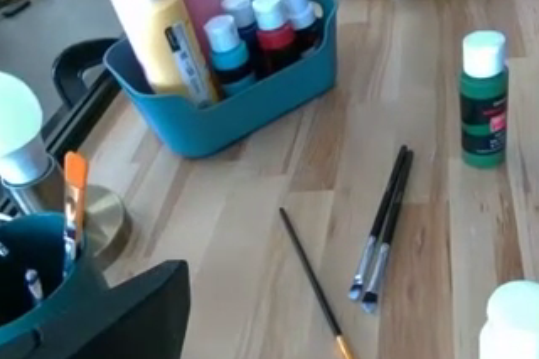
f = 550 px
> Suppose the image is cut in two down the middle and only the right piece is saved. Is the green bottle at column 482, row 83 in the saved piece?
yes
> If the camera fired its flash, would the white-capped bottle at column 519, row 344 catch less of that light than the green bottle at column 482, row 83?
no
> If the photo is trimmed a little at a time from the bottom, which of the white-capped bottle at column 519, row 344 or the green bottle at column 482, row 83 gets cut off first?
the white-capped bottle
